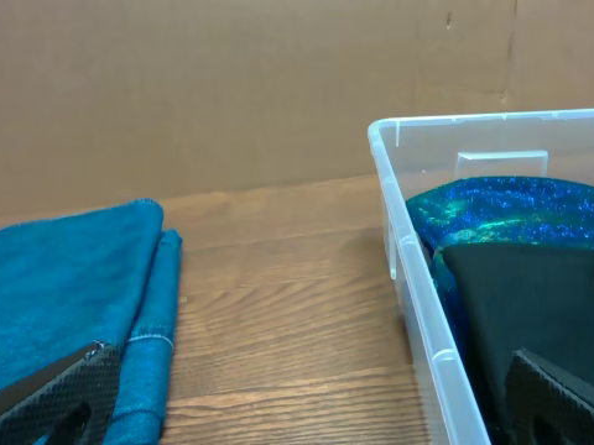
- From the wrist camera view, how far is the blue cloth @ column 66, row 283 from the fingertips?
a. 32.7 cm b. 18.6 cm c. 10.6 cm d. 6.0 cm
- a
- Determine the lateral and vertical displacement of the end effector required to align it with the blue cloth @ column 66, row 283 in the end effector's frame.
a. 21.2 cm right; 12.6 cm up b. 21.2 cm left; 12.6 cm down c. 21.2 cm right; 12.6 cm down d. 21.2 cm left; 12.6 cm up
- b
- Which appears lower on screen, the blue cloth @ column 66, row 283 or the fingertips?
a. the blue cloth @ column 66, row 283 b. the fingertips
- b
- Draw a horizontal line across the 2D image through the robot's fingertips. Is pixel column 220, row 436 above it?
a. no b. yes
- a
